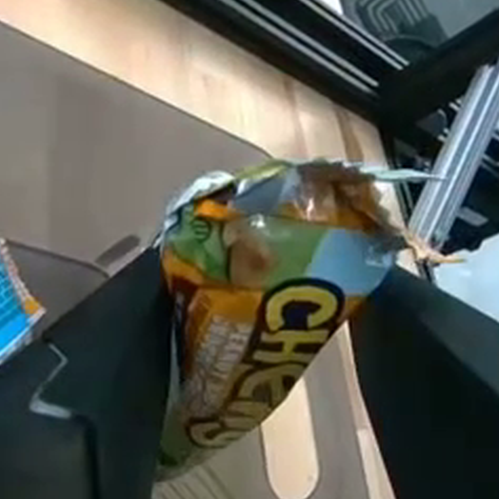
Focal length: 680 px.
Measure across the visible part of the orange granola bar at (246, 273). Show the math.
Actual size ≈ 2.7 cm
Opposite edges: (181, 195), (314, 355)
Size in the image = sqrt((314 - 181)^2 + (355 - 195)^2) = 208 px
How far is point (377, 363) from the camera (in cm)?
9.1
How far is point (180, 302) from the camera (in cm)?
8.8
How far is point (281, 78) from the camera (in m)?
0.436
